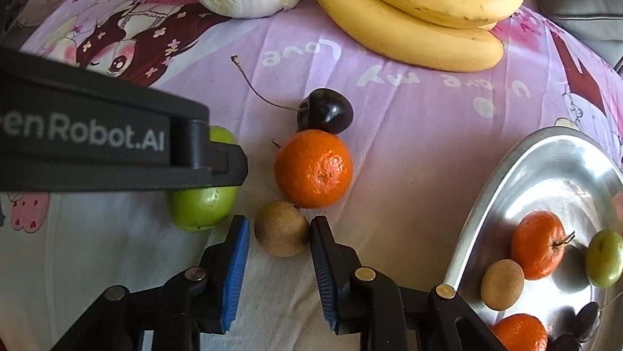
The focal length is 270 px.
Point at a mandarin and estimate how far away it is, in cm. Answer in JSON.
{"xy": [313, 168], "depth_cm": 11.8}
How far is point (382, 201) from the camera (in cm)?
12.9
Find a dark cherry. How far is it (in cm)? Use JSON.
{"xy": [326, 111], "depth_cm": 13.5}
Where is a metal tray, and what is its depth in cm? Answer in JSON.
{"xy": [491, 188], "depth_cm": 9.2}
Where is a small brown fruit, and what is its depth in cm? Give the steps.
Position in the image: (282, 228)
Opposite edges: (281, 200), (281, 257)
Apparent size = 257 − 200 = 57 px
Real size ≈ 2.6 cm
Distance = focal length × real size / apparent size = 270 × 2.6 / 57 = 12.3 cm
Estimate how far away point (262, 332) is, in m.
0.107
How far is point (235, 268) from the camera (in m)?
0.086
